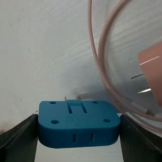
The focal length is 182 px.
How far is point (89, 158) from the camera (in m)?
0.226
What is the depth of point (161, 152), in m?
0.072
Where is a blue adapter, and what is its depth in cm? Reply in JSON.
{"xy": [78, 127], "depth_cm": 12.0}
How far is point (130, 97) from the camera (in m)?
0.159
